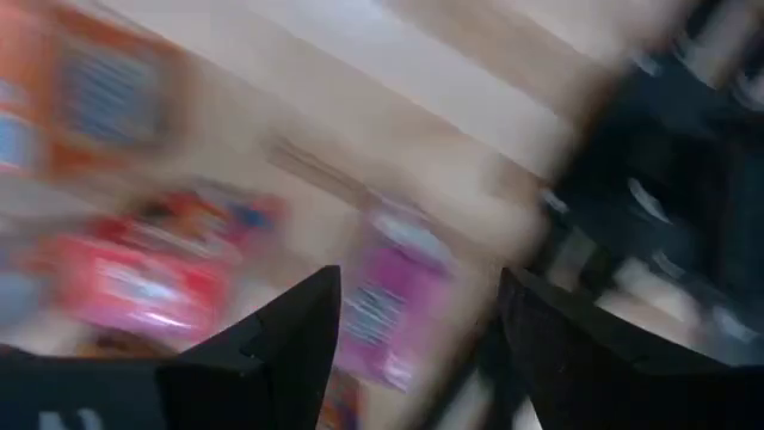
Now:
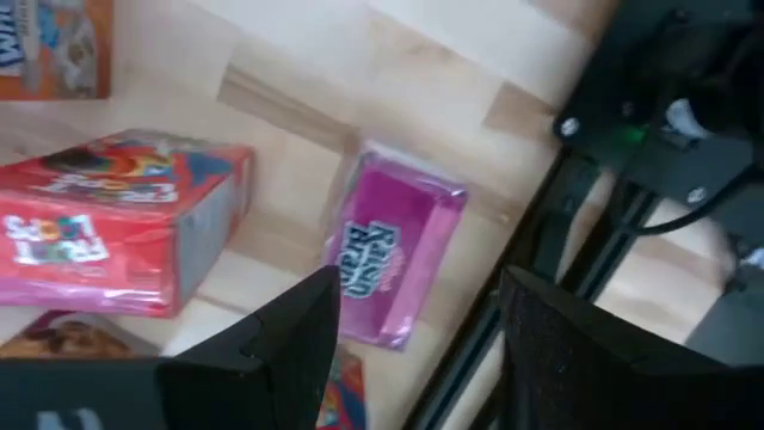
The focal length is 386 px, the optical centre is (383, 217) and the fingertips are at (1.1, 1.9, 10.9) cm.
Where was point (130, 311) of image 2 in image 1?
[176, 333]
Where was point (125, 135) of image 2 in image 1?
[185, 184]
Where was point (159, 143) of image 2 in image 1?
[213, 196]
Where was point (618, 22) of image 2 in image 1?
[604, 125]
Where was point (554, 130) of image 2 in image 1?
[541, 202]
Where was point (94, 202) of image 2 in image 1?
[167, 252]
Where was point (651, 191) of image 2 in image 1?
[619, 254]
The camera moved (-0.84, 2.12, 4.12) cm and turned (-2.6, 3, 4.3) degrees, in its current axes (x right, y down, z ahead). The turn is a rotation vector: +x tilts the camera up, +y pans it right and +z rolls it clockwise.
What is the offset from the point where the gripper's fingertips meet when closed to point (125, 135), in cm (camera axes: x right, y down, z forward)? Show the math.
Match in image 1: (185, 184)
Lens distortion: small
Without the rotation = (185, 184) rotated by (2.6, -3, -4.3) degrees = (155, 181)
Parallax in y = 181 − 135 = 46 px
Pixels from centre = 181 − 217 = -36 px
Depth = (focal length × move down − pixels from centre × move ahead) ÷ parallax = (386 × 2.12 − (-36) × 4.12) ÷ 46 = (818.32 − (-148.32)) ÷ 46 = 966.64 ÷ 46 = 21.0 cm
Right of the camera ≈ -14.2 cm
Down from the camera ≈ -4.5 cm
Offset = (right, down, depth) − fingertips = (-14.2, -4.5, 21.0) − (1.1, 1.9, 10.9) = (-15.3, -6.4, 10.1) cm
Is that point where the fingertips would close? no
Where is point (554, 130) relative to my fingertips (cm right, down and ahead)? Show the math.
Match in image 1: (541, 202)
Lens distortion: small
Without the rotation = (541, 202) rotated by (2.6, -3, -4.3) degrees = (516, 174)
Parallax in y = 174 − 130 = 44 px
Pixels from centre = 174 − 217 = -43 px
Depth = (focal length × move down − pixels from centre × move ahead) ÷ parallax = (386 × 2.12 − (-43) × 4.12) ÷ 44 = (818.32 − (-177.16)) ÷ 44 = 995.48 ÷ 44 = 22.6 cm
Right of the camera = (x − centre x) × depth ÷ focal length = (554 − 383) × 22.6 ÷ 386 = 10.0 cm
Down from the camera = (y − centre y) × depth ÷ focal length = (130 − 217) × 22.6 ÷ 386 = -5.1 cm
Offset = (right, down, depth) − fingertips = (10.0, -5.1, 22.6) − (1.1, 1.9, 10.9) = (8.9, -7.0, 11.7) cm
Is that point where the fingertips would close? no
